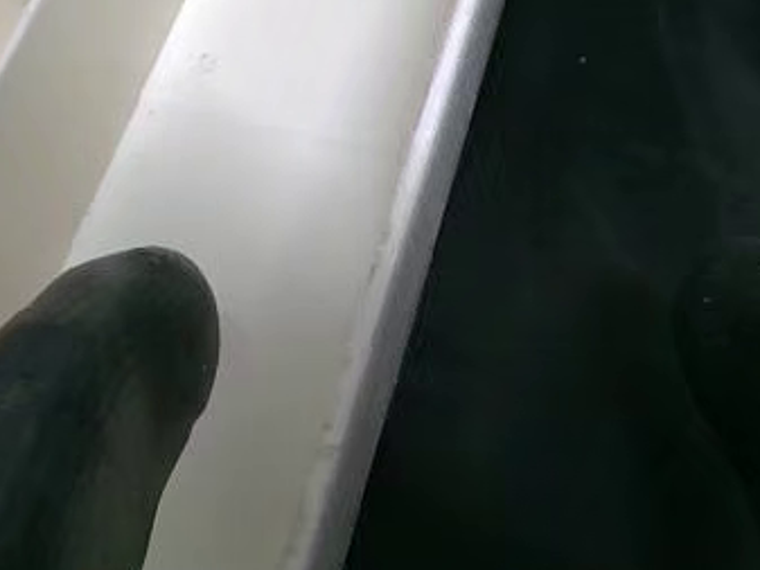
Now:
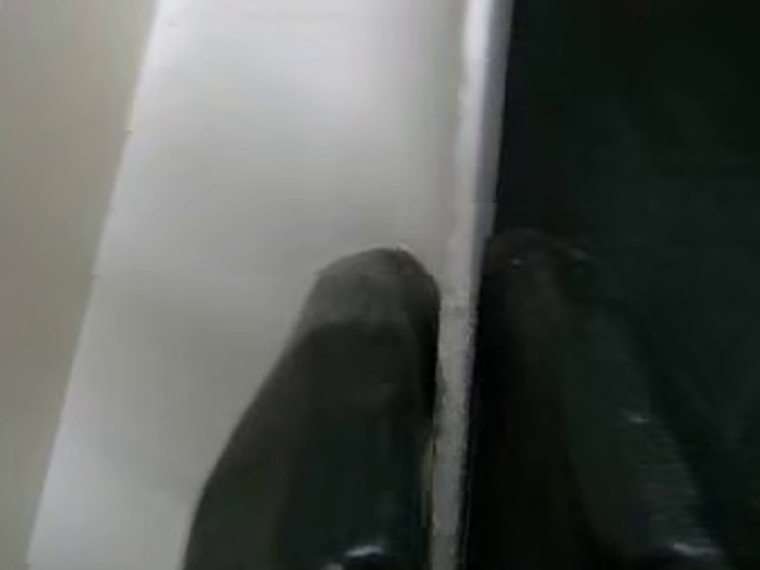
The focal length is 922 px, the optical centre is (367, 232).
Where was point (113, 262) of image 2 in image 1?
hidden
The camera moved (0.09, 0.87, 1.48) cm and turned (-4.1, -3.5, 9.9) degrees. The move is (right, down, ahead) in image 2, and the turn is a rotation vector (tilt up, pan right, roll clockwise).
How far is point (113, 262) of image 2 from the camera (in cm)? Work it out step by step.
Match in image 1: hidden, so can't triangulate
Depth by eye ~ 14.4 cm
